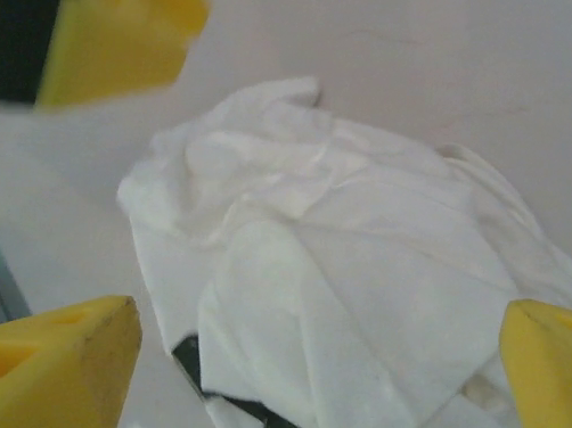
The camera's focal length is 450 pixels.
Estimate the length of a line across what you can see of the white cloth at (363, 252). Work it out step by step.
Actual size: about 24.6 cm
Edges: (227, 393), (464, 149)
Apparent size = sqrt((464 - 227)^2 + (393 - 149)^2) = 340 px
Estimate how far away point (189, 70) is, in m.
0.510
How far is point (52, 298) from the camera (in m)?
0.373
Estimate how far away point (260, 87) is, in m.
0.452
